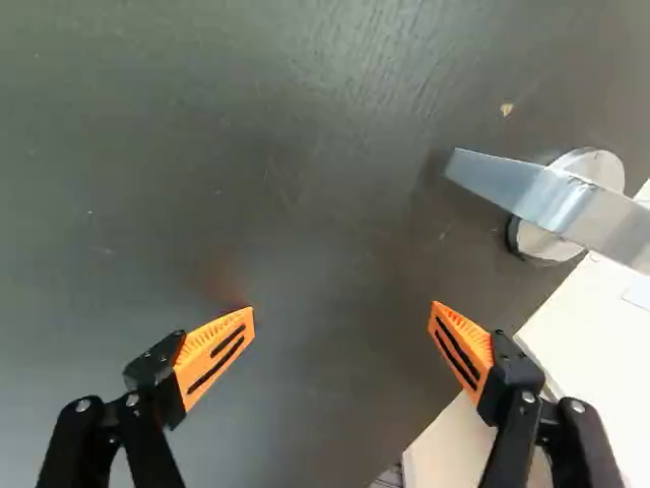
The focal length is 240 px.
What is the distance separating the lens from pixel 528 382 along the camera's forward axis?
10.5cm

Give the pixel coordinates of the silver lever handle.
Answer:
(548, 193)

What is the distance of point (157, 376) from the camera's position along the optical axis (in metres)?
0.104

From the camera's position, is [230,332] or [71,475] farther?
[230,332]

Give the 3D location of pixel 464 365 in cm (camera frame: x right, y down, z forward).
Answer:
(7.4, 6.3, 13.6)

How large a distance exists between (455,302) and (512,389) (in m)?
0.115

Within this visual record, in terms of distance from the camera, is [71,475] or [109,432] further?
[109,432]

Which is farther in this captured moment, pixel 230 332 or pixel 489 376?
pixel 230 332

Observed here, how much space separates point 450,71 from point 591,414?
7.61 inches

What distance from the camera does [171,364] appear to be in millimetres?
110

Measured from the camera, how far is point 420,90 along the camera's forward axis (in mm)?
151

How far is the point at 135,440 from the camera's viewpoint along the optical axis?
0.271ft

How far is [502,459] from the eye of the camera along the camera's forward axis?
0.265 feet

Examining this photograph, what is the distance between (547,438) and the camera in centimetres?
10.3

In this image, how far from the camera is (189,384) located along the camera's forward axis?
11.8 centimetres

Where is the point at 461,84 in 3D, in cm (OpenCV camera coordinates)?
(8.4, -11.0, 15.6)

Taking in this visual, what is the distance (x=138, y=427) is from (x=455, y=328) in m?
0.158
